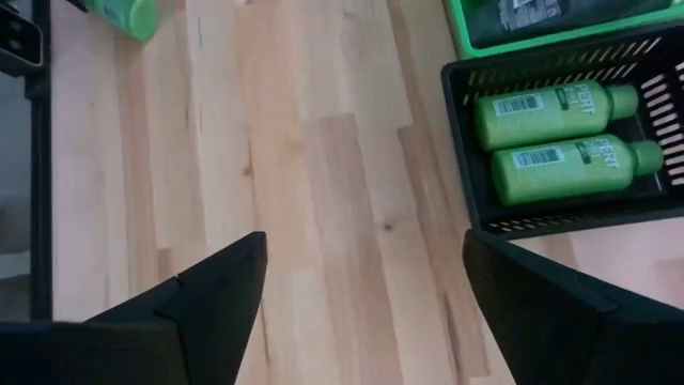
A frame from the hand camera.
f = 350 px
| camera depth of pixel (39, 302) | 28.0 cm |
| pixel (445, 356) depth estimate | 23.5 cm |
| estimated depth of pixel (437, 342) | 23.8 cm |
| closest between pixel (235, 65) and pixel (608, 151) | pixel (608, 151) |
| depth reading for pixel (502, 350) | 8.8 cm |
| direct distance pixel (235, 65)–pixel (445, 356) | 27.9 cm |
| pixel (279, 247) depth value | 26.4 cm |
